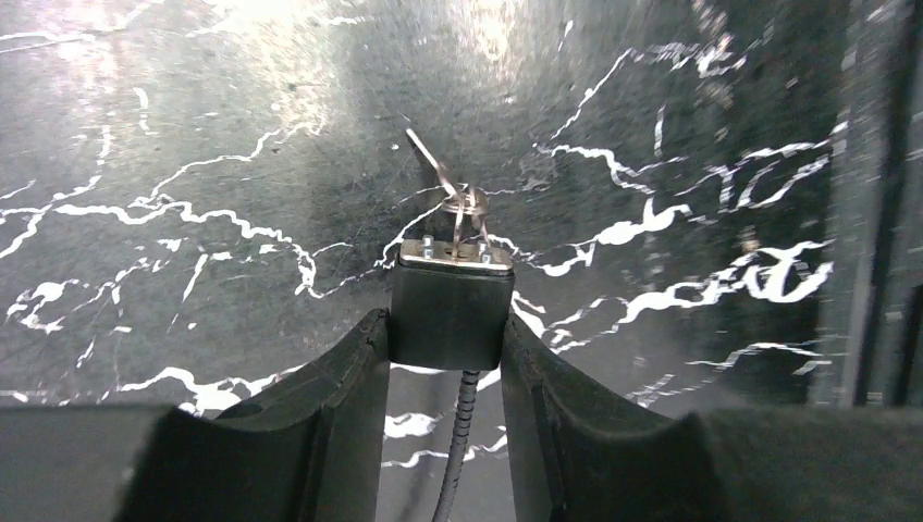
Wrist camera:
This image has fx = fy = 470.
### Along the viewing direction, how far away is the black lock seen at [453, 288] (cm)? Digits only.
12.7

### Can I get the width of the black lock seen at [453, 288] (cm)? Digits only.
3.2

